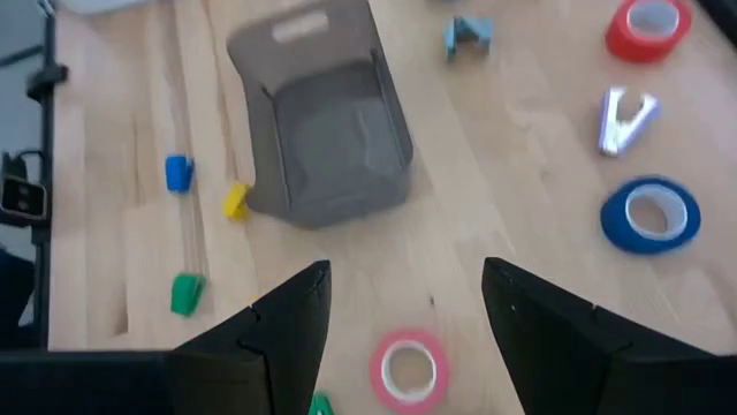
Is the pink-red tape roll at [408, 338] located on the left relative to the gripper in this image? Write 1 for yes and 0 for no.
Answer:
0
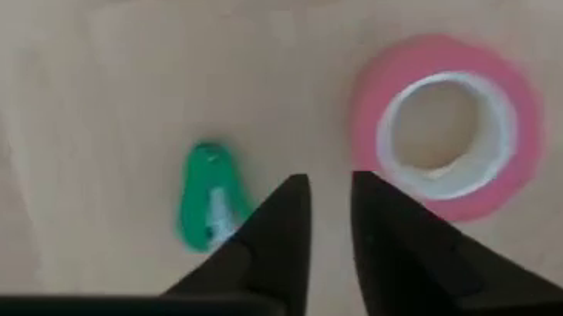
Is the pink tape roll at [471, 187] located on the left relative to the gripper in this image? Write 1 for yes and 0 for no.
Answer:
0
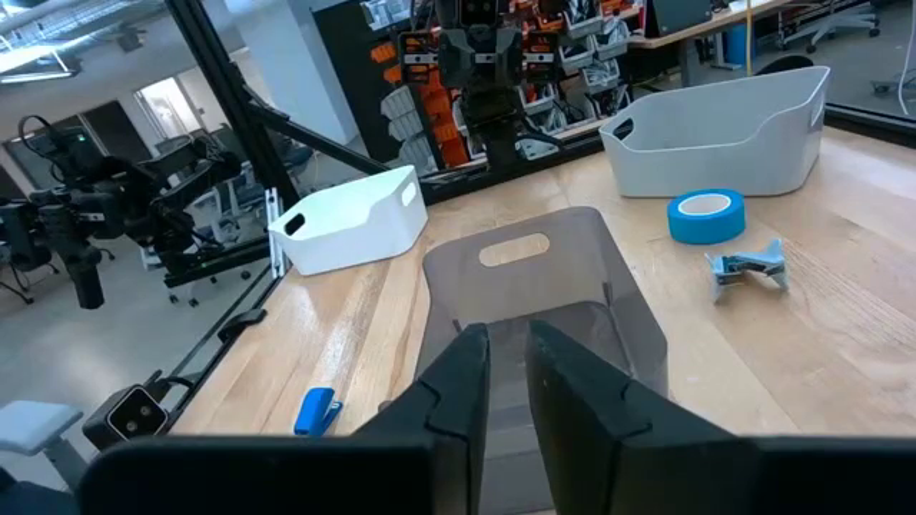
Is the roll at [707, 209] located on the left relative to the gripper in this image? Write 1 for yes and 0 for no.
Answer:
0
